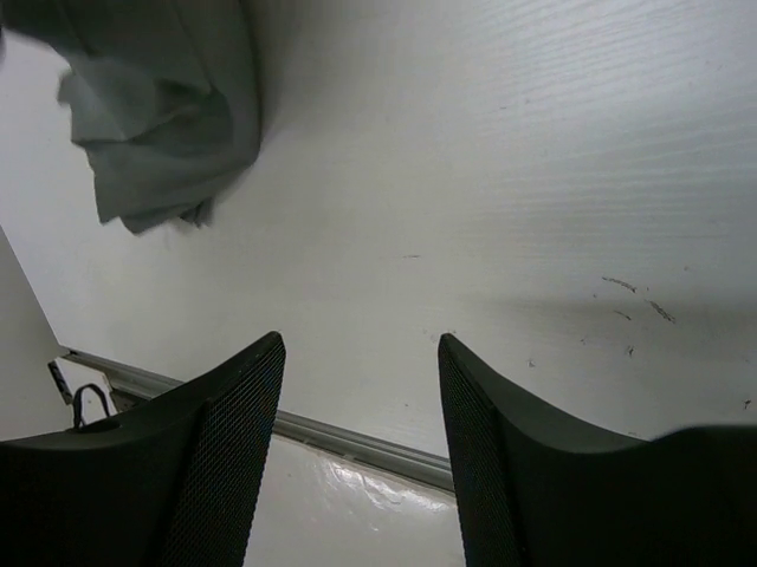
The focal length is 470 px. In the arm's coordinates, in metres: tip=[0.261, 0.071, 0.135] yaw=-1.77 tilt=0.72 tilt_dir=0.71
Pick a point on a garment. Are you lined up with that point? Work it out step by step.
Garment: at (159, 89)
Spot straight below the gripper: (505, 234)
Error right in the image ≈ -0.199 m
Error up in the image ≈ 0.065 m
Image right, in the arm's axes = (cos(yaw), sin(yaw)) = (cos(-1.77), sin(-1.77)) = (-0.198, -0.980)
Image up, in the arm's axes = (-sin(yaw), cos(yaw)) = (0.980, -0.198)
Move = error right × image right + error up × image up = -0.199 × (-0.198, -0.980) + 0.065 × (0.980, -0.198) = (0.103, 0.182) m
Goal = tip + move = (0.261, 0.071) + (0.103, 0.182) = (0.364, 0.253) m
Length of the move = √(0.103² + 0.182²) = 0.209 m
Lined up (within 0.02 m)? 0.209 ≥ 0.02, so no
